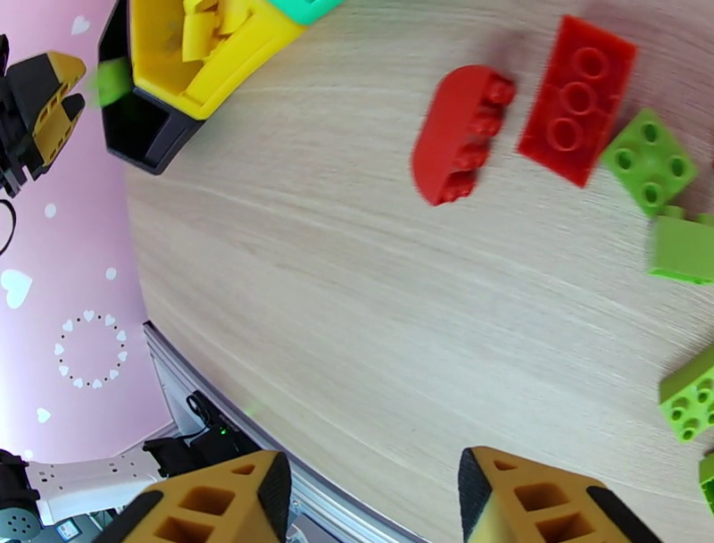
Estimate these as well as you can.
**Question:** Give me the in-plane correction for aiming the gripper at the green lego at [645, 157].
**Answer:** Roughly 10 centimeters to the right and 8 centimeters up.

**Question:** Tell me if the tool tip is pointed at the small green brick at [683, 244] with no more than 5 centimeters of miss. Write 1 for yes and 0 for no.
**Answer:** 0

**Question:** How deep is the green lego at [645, 157] relative to the fingertips, in the gripper's pointing direction?
**Answer:** 5 centimeters forward.

**Question:** What is the projected distance from the fingertips to the small green brick at [683, 244] along the approach direction?
**Answer:** Around 3 centimeters to go.

